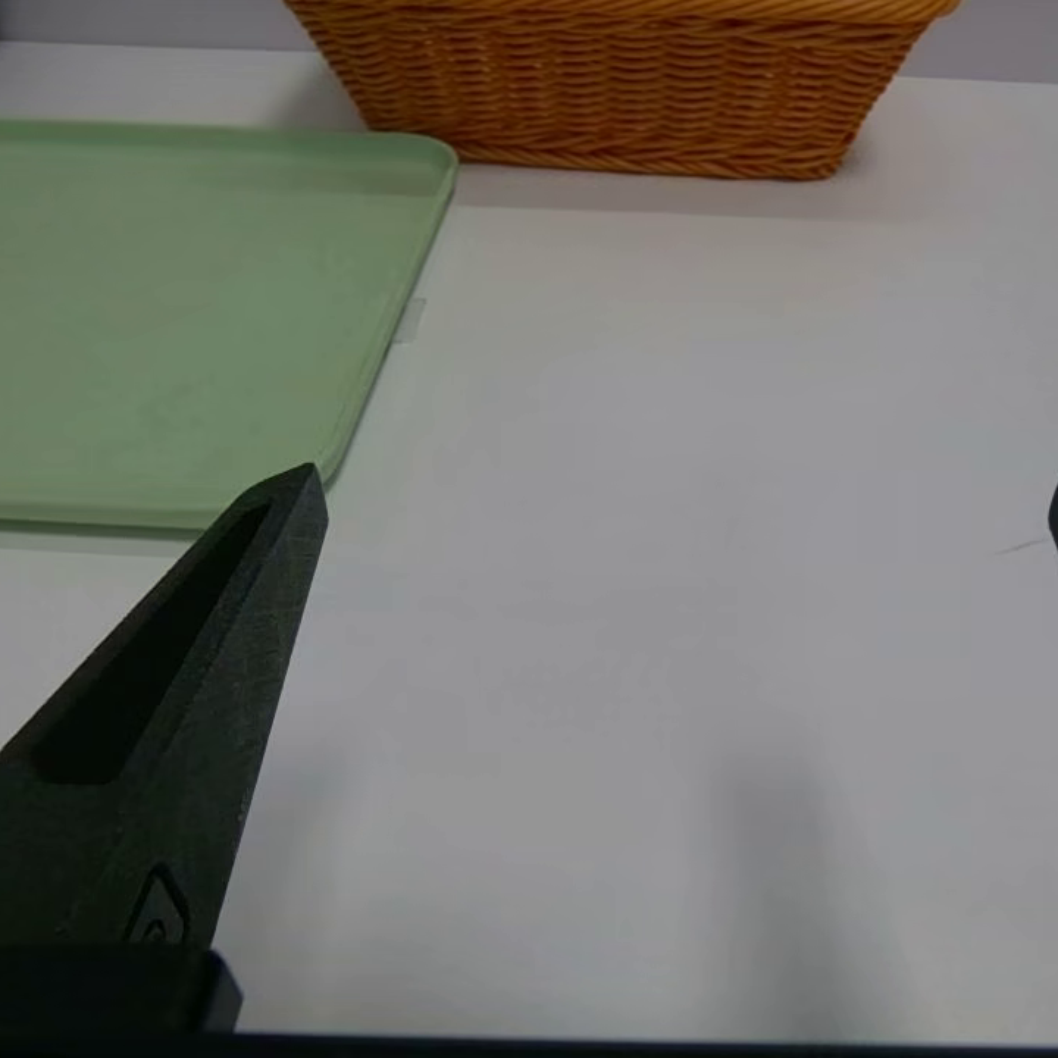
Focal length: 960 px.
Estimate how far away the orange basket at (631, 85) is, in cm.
42.4
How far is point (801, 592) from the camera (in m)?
0.25
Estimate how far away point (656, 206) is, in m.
0.42
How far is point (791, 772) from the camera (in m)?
0.21
